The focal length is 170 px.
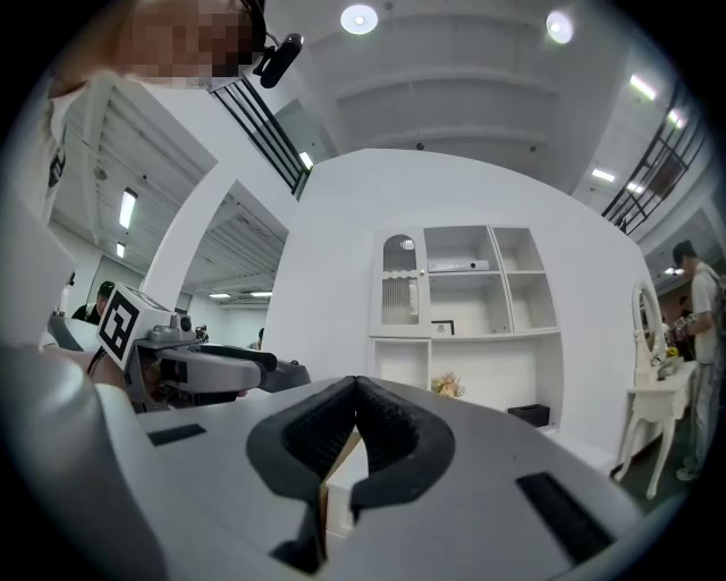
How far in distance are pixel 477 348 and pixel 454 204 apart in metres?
1.126

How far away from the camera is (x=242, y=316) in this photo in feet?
15.228

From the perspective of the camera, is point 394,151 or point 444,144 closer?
point 394,151

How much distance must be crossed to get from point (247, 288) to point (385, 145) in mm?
5003

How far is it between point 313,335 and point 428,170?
6.188 ft

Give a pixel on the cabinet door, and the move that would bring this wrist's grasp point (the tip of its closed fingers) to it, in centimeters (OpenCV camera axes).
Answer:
[401, 286], offset (21.2, -8.0, 75.8)

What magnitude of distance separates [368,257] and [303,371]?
90.0 centimetres

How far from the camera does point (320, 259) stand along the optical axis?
1433 mm

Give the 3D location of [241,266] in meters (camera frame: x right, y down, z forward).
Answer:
(-2.367, -0.508, 2.962)

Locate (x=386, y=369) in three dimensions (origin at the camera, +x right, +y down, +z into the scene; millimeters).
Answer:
(150, 461, 962)

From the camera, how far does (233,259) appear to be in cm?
272.3

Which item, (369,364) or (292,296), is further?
(292,296)

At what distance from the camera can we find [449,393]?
2.347 feet

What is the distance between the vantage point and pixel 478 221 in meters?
1.118

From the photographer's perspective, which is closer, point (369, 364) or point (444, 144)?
point (369, 364)

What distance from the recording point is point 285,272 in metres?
1.524

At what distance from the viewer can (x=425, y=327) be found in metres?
0.754

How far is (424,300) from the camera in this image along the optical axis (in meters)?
0.798
